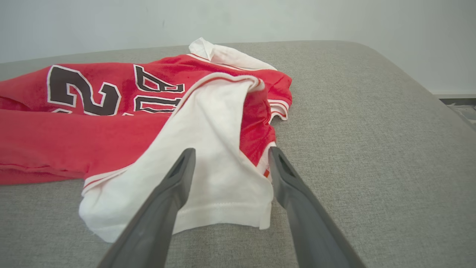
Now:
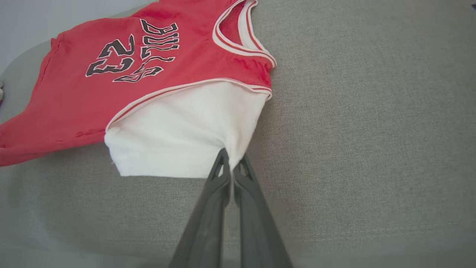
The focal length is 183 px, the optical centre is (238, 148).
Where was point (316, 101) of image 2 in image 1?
[308, 179]
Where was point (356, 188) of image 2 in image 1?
out of view
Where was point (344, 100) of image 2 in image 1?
[342, 181]
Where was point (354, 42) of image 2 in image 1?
[343, 116]
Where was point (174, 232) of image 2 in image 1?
out of view
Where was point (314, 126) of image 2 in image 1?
hidden
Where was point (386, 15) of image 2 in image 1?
[369, 94]
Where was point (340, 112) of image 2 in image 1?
[340, 196]
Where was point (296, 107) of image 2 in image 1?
hidden
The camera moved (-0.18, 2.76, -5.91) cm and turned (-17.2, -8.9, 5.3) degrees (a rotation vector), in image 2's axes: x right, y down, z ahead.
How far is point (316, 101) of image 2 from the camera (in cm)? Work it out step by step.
Same point in image 1: (308, 179)
Lens distortion: small
Corrected for the turn = (308, 179) rotated by (17.2, 8.9, -5.3) degrees = (343, 115)
Disparity in x = 343 - 316 = 27 px
Pixels from centre = 343 - 238 = 105 px
Depth = (focal length · move right - pixels from centre · move ahead) / disparity = (183 · (-0.18) - 105 · (-5.91)) / 27 = (-32.94 - (-620.55)) / 27 = 587.61 / 27 = 21.8 cm
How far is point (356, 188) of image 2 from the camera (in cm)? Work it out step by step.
Same point in image 1: out of view, so can't triangulate
Depth by eye ≈ 18.9 cm
